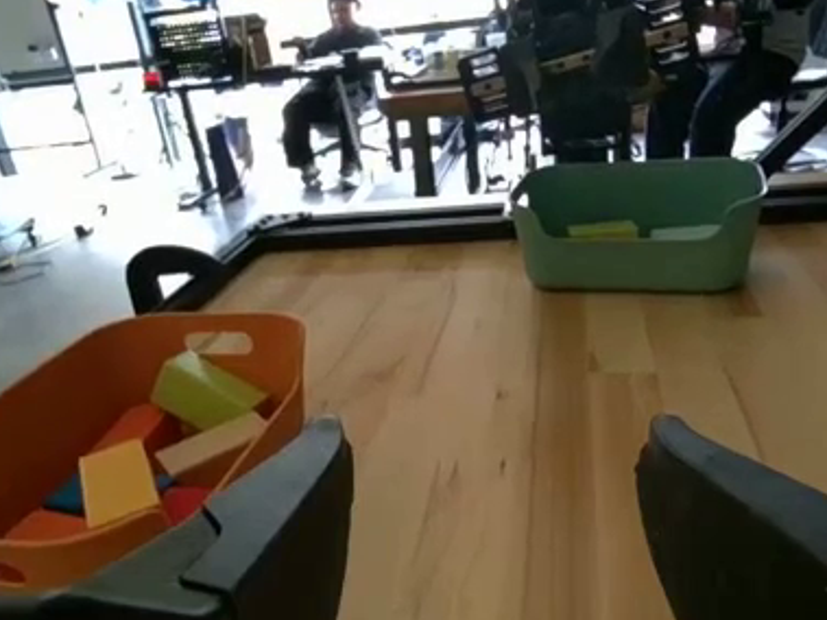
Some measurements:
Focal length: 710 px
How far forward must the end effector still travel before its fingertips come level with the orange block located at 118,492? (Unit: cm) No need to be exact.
16cm

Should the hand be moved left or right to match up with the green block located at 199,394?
left

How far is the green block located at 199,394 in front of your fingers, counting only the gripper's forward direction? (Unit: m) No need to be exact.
0.26m

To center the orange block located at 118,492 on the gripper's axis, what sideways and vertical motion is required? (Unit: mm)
left by 143mm; down by 112mm

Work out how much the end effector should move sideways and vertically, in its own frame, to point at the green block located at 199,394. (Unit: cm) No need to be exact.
left by 14cm; down by 11cm

